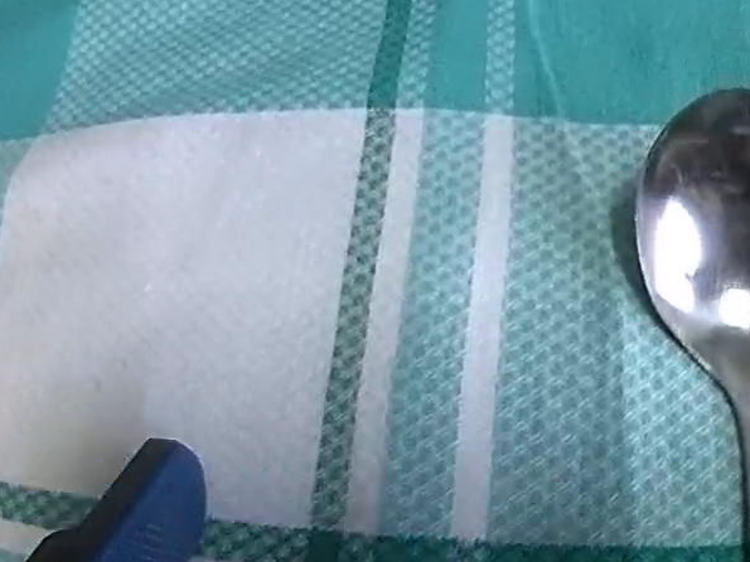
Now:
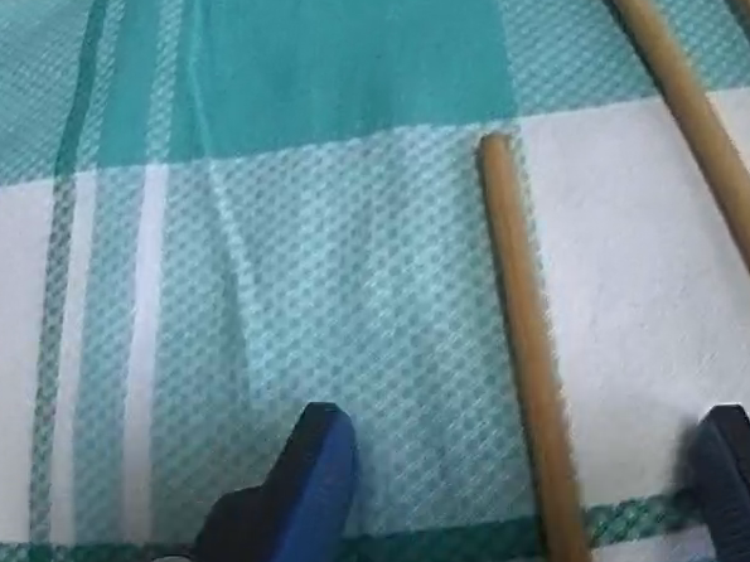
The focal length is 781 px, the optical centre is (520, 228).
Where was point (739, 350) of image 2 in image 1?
out of view
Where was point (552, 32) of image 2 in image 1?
out of view
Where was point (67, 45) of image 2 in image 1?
out of view
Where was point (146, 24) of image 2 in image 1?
out of view
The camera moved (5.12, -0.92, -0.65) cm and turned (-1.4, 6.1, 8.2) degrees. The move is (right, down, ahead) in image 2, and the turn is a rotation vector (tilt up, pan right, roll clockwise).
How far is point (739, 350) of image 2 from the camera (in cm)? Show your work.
Same point in image 1: out of view, so can't triangulate
Depth ≈ 12.6 cm
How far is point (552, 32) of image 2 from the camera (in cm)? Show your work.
Same point in image 1: out of view, so can't triangulate
Depth ≈ 15.9 cm
